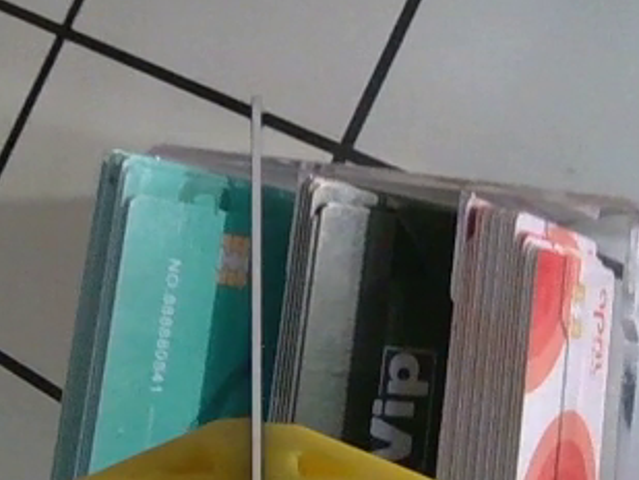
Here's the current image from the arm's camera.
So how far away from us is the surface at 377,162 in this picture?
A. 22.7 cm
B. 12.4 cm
A
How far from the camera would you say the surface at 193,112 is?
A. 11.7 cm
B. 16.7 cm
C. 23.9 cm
C
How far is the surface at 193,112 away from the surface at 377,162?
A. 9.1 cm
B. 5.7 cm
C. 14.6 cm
B
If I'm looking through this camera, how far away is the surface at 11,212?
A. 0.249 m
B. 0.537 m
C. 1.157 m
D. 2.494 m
A
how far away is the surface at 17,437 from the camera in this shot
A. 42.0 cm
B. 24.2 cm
B
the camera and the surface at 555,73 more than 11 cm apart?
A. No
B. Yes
B
